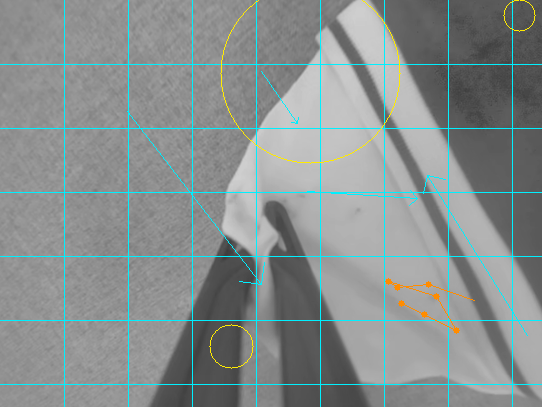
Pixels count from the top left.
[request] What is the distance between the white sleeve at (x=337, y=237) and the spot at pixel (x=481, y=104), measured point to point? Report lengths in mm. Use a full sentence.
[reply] Going straight from the white sleeve at (x=337, y=237) to the spot at pixel (x=481, y=104) covers 60 mm.
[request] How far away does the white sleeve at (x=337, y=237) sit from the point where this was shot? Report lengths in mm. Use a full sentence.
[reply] The white sleeve at (x=337, y=237) sits 105 mm from the camera.
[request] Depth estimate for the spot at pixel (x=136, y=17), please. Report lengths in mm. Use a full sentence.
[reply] By my estimate, the spot at pixel (x=136, y=17) is 110 mm from the camera.
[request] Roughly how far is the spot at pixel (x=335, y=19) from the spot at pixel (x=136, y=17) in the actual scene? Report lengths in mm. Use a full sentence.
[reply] The direct distance between the spot at pixel (x=335, y=19) and the spot at pixel (x=136, y=17) works out to 74 mm.
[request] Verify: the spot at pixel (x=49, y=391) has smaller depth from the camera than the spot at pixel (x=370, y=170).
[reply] nope
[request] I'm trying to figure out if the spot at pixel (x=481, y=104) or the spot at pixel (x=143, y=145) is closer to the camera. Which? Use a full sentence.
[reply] Of the two, the spot at pixel (x=481, y=104) and the spot at pixel (x=143, y=145), the one nearest the camera is the spot at pixel (x=481, y=104).
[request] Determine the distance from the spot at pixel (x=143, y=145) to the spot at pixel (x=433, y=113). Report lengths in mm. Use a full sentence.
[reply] A straight line from the spot at pixel (x=143, y=145) to the spot at pixel (x=433, y=113) would be 103 mm long.
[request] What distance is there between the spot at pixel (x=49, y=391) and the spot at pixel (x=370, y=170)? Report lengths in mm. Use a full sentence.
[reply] The actual distance between the spot at pixel (x=49, y=391) and the spot at pixel (x=370, y=170) is close to 189 mm.
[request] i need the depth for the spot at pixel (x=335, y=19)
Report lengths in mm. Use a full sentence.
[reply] In camera coordinates, the spot at pixel (x=335, y=19) has a depth of 94 mm.
